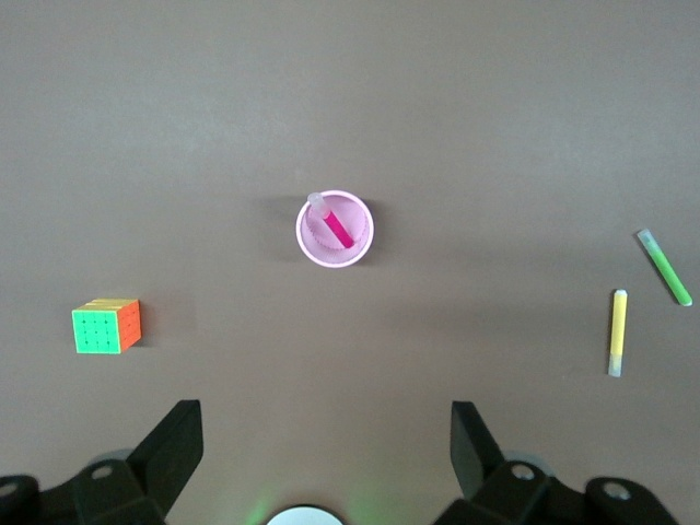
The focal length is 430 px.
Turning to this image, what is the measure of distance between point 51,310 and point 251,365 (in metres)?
0.297

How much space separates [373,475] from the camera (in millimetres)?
665

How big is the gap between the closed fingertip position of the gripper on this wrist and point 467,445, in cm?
5.9

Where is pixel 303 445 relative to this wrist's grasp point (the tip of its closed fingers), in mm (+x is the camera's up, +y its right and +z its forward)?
(-214, -66, 489)

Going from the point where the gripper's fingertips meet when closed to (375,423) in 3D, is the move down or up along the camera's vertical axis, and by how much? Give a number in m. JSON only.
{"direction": "down", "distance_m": 0.177}

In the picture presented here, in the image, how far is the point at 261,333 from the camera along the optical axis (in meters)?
0.617

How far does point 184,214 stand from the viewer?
1.910 ft

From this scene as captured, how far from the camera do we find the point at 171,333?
61.6cm

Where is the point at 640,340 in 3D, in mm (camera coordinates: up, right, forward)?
(-110, 427, 624)

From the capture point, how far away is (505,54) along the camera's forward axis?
0.544 m

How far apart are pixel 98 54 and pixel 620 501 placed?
675mm

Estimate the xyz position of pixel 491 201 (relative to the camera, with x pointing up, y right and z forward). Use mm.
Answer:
(90, 191, 582)

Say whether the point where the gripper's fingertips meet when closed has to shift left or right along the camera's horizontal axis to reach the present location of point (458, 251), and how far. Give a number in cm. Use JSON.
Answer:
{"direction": "right", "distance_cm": 15.9}

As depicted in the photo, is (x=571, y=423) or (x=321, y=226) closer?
(x=321, y=226)

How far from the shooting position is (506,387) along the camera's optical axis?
637 mm

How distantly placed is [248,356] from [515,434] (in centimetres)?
42.6

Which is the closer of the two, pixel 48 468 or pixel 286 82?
pixel 286 82

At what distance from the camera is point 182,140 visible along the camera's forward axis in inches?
22.16

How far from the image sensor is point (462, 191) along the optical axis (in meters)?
0.579

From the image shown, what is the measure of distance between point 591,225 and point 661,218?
3.88 inches

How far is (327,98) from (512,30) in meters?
0.252

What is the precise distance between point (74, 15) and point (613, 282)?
2.643 ft

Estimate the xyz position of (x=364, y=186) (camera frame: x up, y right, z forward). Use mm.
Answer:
(109, 16, 576)

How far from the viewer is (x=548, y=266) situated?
1.972 ft
